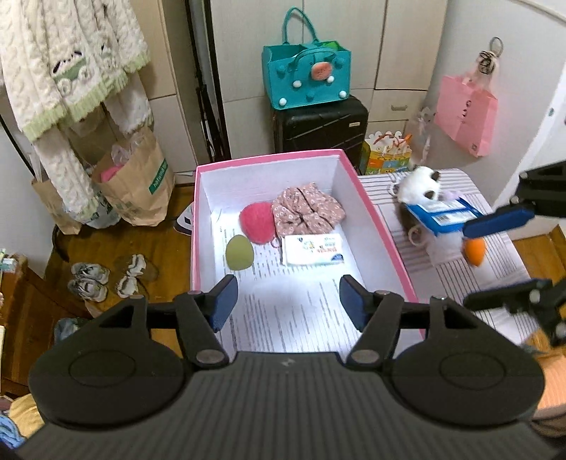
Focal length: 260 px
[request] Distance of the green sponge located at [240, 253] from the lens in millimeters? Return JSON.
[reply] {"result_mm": 344}
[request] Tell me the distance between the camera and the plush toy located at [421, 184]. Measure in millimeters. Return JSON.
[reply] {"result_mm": 391}
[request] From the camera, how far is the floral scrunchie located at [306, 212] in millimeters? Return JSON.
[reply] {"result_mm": 382}
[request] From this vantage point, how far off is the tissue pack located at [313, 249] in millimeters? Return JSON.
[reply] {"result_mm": 355}
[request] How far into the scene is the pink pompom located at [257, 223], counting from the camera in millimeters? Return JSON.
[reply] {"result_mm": 366}
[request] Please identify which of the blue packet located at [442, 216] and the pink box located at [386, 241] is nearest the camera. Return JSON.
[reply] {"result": "pink box"}
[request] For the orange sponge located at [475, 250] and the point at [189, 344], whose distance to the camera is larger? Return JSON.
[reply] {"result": "orange sponge located at [475, 250]"}
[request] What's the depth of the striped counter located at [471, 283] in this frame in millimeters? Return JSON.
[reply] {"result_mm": 342}
